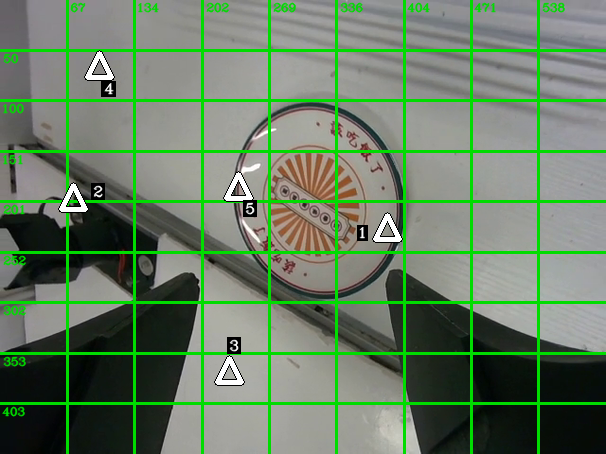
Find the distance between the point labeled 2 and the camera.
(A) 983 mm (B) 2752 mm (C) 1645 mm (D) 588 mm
(D) 588 mm
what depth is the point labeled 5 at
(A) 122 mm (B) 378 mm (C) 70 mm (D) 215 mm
(B) 378 mm
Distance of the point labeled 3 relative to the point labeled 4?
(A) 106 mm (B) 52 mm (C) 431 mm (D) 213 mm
(C) 431 mm
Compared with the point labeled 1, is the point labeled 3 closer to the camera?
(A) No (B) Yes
(A) No
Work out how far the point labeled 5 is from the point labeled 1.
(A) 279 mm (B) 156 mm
(B) 156 mm
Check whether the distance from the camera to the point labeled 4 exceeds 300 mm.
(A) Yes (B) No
(A) Yes
